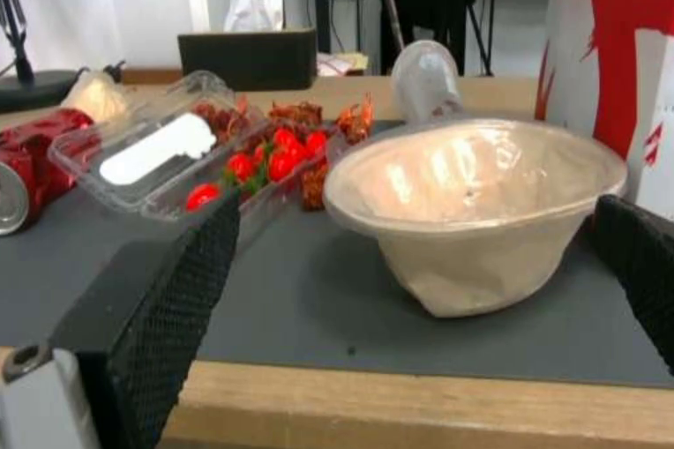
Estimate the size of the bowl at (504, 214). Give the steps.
Actual size ~ 13.8 cm
Edge pixels: (414, 127), (557, 266)
Apparent size = sqrt((557 - 414)**2 + (266 - 127)**2) = 199 px
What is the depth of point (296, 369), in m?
0.254
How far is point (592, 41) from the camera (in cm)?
34.7
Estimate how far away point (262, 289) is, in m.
0.313
